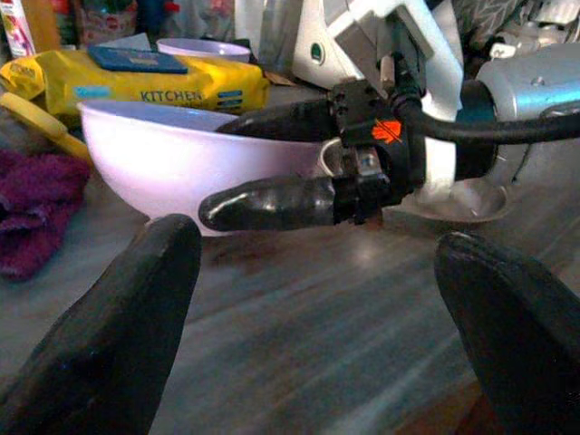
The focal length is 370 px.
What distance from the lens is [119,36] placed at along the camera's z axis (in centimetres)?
48.3

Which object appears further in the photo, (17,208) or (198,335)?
(17,208)

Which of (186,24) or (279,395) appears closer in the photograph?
(279,395)

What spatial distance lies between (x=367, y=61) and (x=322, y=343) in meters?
0.128

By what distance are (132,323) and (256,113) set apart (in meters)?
0.166

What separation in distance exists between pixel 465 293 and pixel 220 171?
11.7 centimetres

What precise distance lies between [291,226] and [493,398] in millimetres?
106

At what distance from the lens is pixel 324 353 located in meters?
0.167

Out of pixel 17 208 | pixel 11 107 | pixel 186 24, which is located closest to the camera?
pixel 17 208

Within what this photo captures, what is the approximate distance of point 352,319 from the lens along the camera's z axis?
18.8 centimetres

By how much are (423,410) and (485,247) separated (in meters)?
0.105

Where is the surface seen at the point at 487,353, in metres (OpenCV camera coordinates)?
(0.042, 0.029, 0.078)

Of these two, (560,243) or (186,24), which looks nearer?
(560,243)

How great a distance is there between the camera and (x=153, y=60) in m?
0.386

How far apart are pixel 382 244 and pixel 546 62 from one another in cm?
13.6

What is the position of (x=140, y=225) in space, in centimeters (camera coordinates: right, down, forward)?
(-9.8, 0.5, 23.4)

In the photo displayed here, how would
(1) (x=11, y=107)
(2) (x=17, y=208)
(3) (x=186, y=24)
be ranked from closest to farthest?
(2) (x=17, y=208) → (1) (x=11, y=107) → (3) (x=186, y=24)

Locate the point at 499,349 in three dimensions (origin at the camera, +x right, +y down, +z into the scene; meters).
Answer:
(0.042, 0.027, 0.074)

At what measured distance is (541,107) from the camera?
0.499 ft

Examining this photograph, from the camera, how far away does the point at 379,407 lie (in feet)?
0.489

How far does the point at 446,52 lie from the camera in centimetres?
13.9

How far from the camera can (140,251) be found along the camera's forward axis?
75 millimetres

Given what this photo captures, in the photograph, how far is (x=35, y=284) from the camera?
0.181 meters
